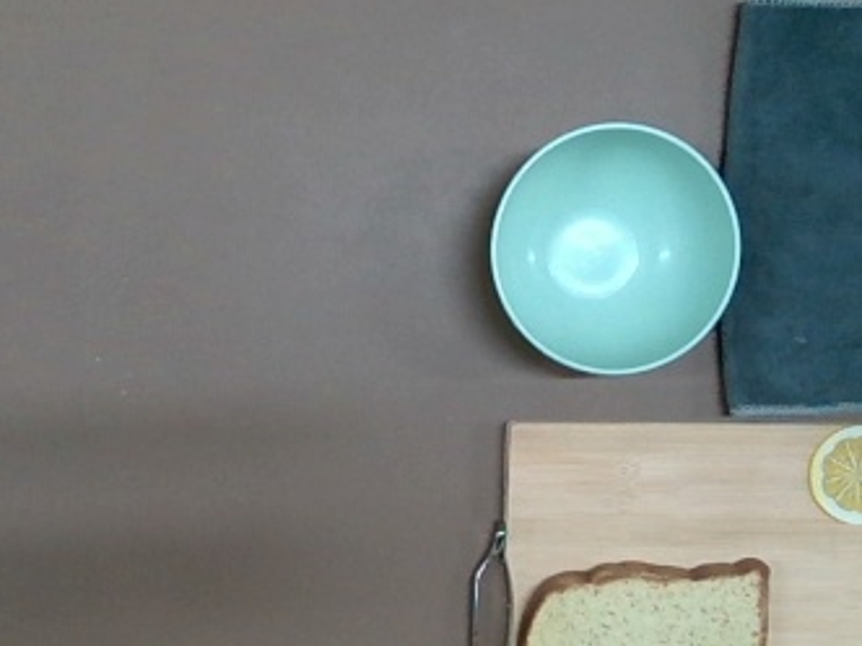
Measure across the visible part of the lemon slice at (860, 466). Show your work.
Actual size ≈ 5.8 cm
Edges: (860, 426), (860, 525)
Size in pixels = 525 - 426 = 99 px
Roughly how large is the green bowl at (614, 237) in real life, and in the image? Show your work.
Actual size ≈ 13.4 cm
Edges: (615, 125), (615, 372)
Size in pixels = 372 - 125 = 247 px
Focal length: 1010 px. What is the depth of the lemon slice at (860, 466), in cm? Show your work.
Depth = focal length * actual size / size in pixels = 1010 * 5.8 / 99 = 59.2 cm
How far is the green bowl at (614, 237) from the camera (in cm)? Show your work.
Depth = focal length * actual size / size in pixels = 1010 * 13.4 / 247 = 54.8 cm
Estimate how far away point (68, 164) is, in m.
0.581
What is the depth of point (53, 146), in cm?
58.0
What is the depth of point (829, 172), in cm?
57.7
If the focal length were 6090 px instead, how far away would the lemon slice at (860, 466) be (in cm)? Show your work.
Depth = focal length * actual size / size in pixels = 6090 * 5.8 / 99 = 356.8 cm
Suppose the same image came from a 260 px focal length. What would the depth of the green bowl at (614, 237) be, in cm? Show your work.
Depth = focal length * actual size / size in pixels = 260 * 13.4 / 247 = 14.1 cm
